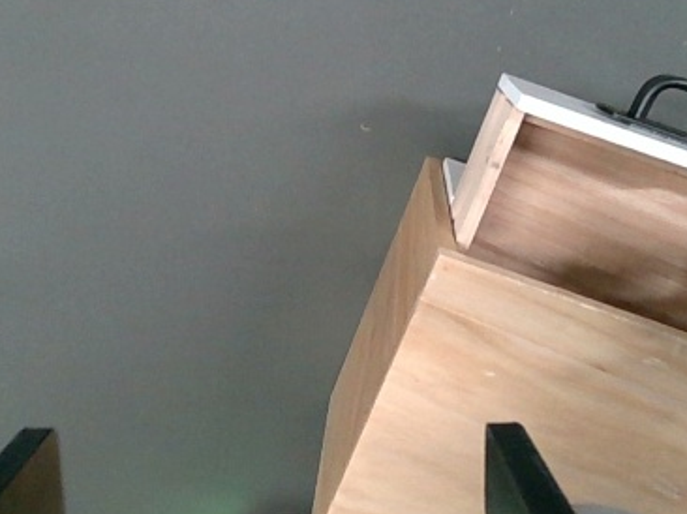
Of the surface at <385, 181> and the surface at <496, 233>, nearest the camera position is the surface at <496, 233>.
The vector from the surface at <678, 8> to the surface at <496, 233> has a length of 23.8 cm.
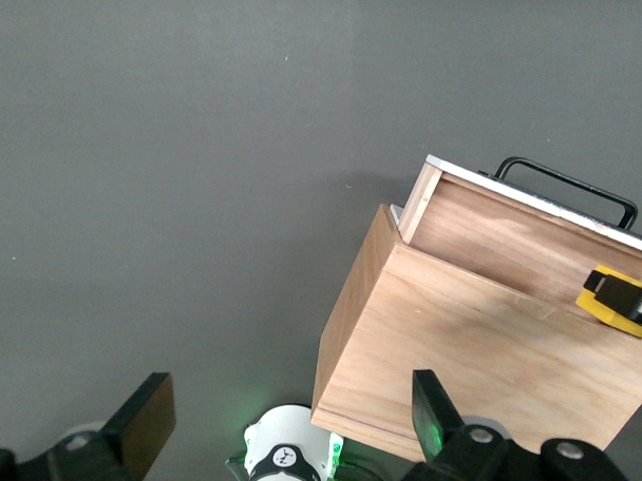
The vector from the surface at <513, 2> to the surface at <58, 190> has a length of 73.3 cm.
